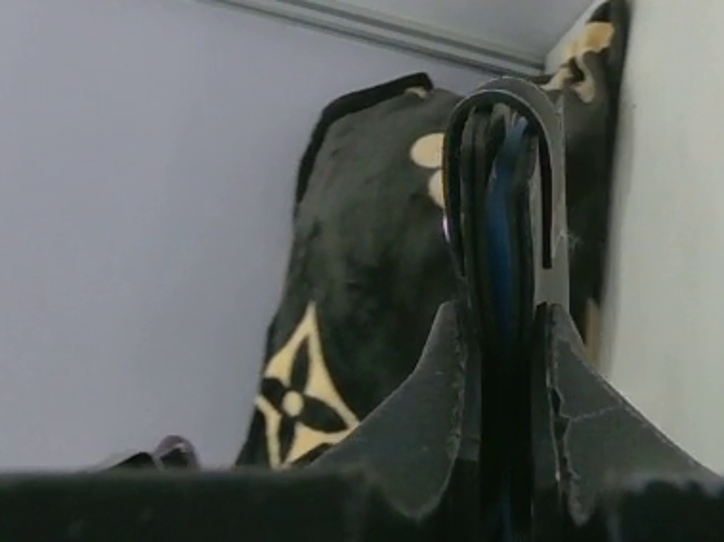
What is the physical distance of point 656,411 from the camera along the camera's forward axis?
574mm

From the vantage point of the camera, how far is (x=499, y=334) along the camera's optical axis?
0.394 feet

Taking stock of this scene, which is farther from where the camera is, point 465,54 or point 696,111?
point 465,54

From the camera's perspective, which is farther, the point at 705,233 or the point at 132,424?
the point at 132,424

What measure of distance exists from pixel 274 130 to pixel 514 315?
83.9cm

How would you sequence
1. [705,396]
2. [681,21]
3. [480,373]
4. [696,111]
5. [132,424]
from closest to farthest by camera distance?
[480,373]
[705,396]
[696,111]
[681,21]
[132,424]

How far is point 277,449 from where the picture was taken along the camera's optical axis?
2.343 ft

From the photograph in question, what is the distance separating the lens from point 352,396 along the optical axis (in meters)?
0.679

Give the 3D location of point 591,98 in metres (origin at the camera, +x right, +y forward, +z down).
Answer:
(0.208, 0.722, -0.157)

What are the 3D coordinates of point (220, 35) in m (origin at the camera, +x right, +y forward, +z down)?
(-0.151, 0.945, -0.262)

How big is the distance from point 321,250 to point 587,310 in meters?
0.233

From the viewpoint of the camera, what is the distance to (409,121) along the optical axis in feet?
2.529

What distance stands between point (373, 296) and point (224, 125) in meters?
0.336

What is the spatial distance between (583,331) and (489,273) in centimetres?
59.1

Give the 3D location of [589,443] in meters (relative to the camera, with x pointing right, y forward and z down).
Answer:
(0.023, 0.081, 0.017)

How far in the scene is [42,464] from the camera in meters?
0.837

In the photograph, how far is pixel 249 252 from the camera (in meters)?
0.907

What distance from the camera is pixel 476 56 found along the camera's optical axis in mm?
977

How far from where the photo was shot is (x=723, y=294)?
1.671ft

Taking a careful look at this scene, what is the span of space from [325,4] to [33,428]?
526 mm

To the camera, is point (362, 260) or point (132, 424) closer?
point (362, 260)

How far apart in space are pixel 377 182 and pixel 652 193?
9.36 inches

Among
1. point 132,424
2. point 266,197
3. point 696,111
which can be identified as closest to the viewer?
point 696,111
